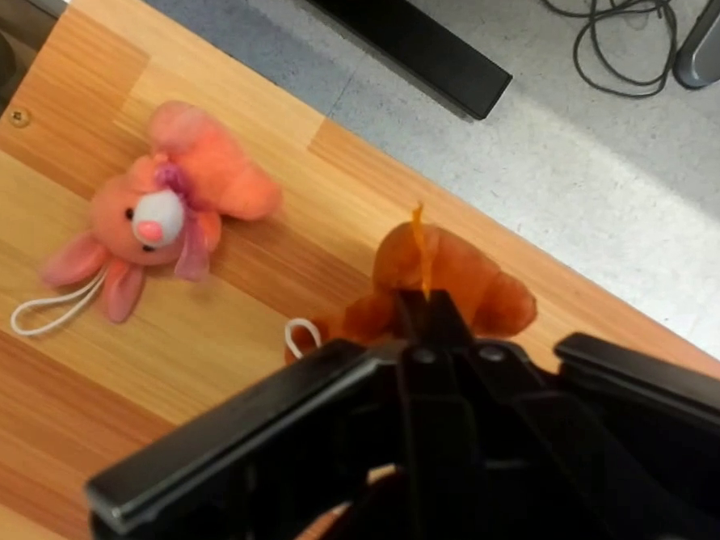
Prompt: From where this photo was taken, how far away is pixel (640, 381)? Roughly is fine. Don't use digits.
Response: eleven centimetres

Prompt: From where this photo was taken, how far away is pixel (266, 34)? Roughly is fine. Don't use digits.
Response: eighty centimetres

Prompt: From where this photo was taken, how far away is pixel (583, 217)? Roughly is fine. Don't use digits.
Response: ninety centimetres

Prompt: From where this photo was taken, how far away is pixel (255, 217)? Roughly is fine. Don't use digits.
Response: twenty-three centimetres

